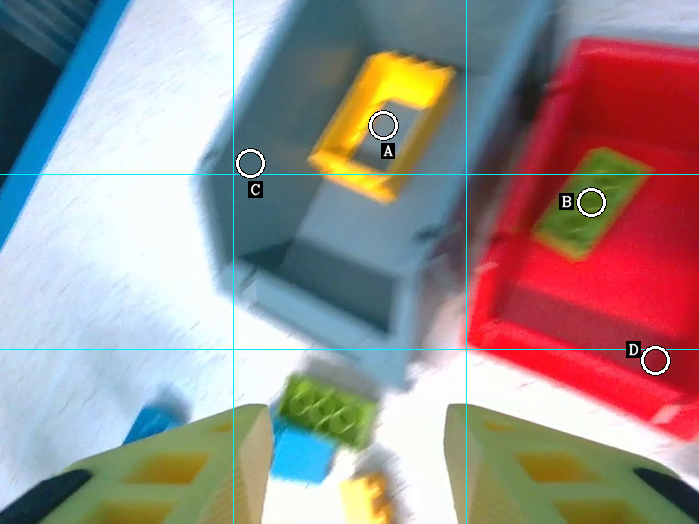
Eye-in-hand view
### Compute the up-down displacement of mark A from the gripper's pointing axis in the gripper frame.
2.1 centimetres up

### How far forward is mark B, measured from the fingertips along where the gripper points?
Approximately 18.2 centimetres

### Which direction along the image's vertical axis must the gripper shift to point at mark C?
Up

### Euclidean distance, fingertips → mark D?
Approximately 23.0 centimetres

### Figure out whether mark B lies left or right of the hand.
Right

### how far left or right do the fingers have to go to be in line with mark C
6.7 centimetres left

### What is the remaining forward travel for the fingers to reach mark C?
Approximately 20.7 centimetres

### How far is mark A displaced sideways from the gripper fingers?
2.3 centimetres right

